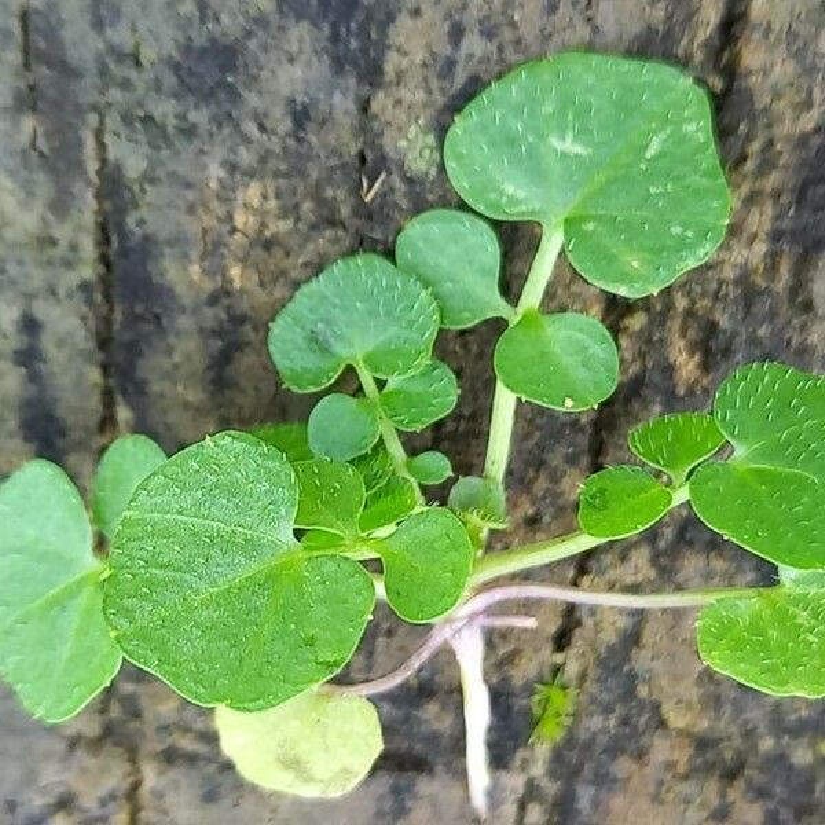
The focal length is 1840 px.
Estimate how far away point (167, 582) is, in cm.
7.7
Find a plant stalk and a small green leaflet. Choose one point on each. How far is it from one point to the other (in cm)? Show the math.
Plant stalk: at (501, 392), depth ≈ 8.4 cm
Small green leaflet: at (598, 165), depth ≈ 8.1 cm
Offset in the image plane ≈ 1.1 cm
Depth offset = 8.4 − 8.1 = 0.3 cm
Total distance = √(offset in the image plane² + depth offset²) = √(1.1² + 0.3²) = 1.1 cm
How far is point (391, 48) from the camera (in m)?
0.084
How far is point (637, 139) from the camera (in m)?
0.080
